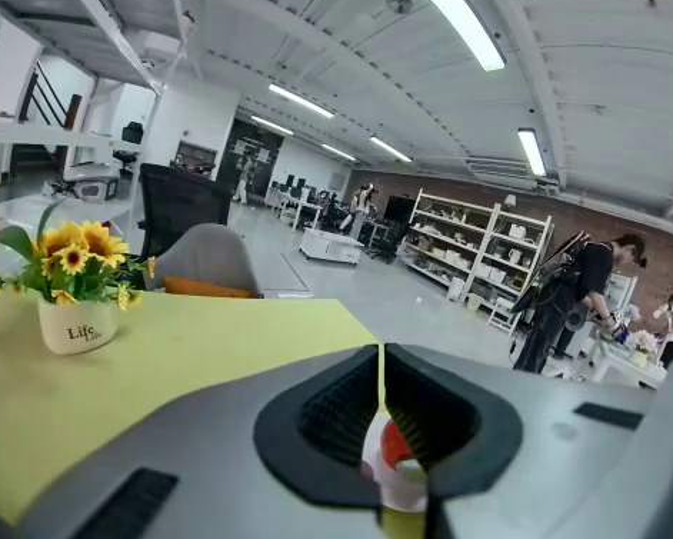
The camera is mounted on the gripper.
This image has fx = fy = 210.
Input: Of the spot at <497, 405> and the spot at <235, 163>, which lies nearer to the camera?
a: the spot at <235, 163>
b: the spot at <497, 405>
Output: b: the spot at <497, 405>
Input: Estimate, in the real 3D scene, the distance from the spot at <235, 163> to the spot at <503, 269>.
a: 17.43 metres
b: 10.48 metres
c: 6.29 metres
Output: c: 6.29 metres
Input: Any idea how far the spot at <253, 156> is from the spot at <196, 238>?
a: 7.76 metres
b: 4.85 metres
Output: b: 4.85 metres
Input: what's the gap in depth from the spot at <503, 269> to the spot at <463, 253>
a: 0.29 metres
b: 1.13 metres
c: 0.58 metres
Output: c: 0.58 metres
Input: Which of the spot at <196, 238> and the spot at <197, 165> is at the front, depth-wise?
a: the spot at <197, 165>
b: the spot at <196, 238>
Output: b: the spot at <196, 238>
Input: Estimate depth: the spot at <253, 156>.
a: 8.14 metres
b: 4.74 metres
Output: b: 4.74 metres
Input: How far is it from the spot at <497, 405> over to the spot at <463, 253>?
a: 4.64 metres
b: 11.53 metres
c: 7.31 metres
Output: a: 4.64 metres
